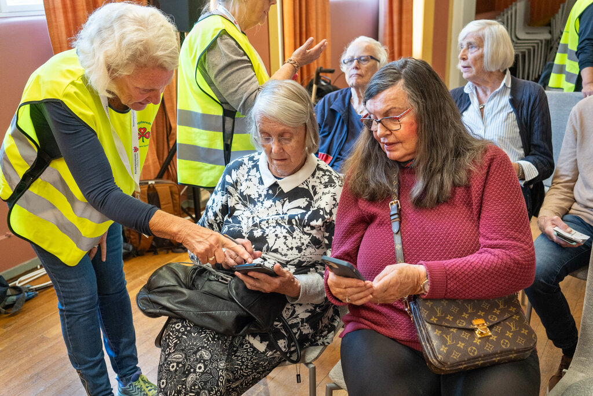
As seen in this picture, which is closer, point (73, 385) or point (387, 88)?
point (387, 88)

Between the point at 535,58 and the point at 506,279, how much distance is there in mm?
6319

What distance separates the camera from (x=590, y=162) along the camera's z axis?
6.44 feet

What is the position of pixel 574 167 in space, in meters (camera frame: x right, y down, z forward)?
(1.18, -0.13, 2.06)

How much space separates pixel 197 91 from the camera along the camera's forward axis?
80.5 inches

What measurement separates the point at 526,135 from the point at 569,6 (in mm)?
5166

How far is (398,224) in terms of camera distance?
1.46 m

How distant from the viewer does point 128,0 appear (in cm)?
232

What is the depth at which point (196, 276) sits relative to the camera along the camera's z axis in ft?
5.34

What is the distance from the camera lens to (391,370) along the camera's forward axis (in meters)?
1.32

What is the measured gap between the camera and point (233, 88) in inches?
75.5

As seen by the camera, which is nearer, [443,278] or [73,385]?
[443,278]

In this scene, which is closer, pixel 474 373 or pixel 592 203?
pixel 474 373

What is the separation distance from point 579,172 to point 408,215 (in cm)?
103

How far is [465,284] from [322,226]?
1.67 feet

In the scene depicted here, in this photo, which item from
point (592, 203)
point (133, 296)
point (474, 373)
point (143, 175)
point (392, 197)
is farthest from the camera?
point (143, 175)

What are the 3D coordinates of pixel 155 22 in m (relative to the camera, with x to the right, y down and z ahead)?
(-0.40, -0.50, 1.40)

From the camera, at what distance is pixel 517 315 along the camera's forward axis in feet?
4.28

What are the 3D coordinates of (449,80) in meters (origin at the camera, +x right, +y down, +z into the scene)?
(2.05, -1.58, 6.55)

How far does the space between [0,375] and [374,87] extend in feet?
6.79

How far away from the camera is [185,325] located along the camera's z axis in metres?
1.53

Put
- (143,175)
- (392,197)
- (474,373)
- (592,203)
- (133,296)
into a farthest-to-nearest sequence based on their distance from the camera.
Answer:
(143,175), (133,296), (592,203), (392,197), (474,373)

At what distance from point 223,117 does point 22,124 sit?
0.82 m
